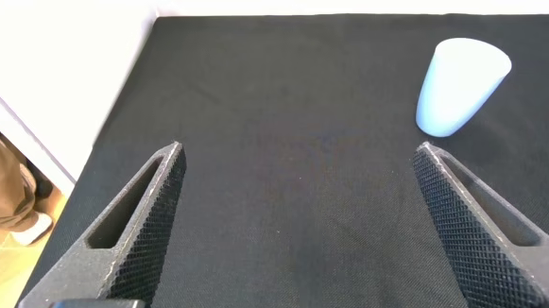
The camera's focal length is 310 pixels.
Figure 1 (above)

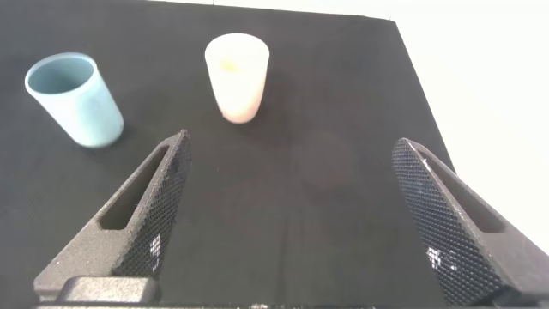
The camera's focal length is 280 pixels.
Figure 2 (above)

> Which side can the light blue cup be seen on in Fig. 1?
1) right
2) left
1
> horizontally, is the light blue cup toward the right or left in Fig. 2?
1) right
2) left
2
